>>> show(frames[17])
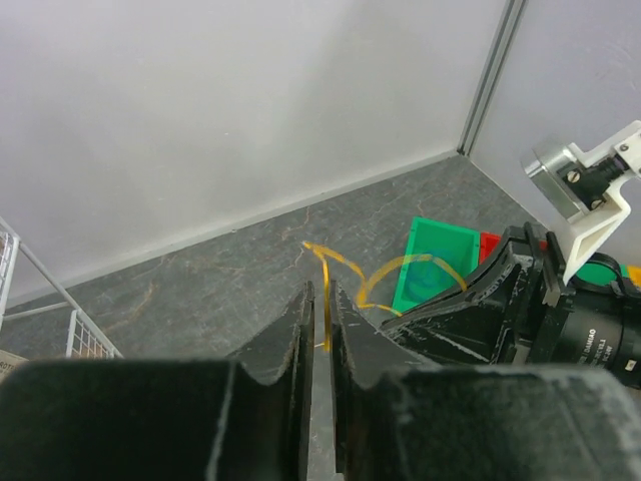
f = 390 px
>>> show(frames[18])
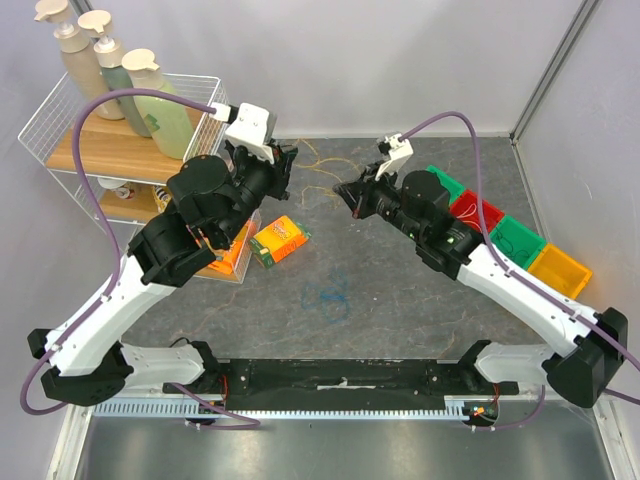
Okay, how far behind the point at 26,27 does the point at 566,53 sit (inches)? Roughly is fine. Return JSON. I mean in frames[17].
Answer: {"estimate_in": 10}
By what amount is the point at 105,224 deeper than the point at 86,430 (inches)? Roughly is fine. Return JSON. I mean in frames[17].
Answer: {"estimate_in": 26}
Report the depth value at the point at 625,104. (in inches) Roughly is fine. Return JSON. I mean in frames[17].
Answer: {"estimate_in": 26}
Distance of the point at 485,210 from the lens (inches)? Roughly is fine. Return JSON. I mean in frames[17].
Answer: {"estimate_in": 33}
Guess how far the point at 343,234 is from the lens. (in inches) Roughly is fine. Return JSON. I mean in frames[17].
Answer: {"estimate_in": 31}
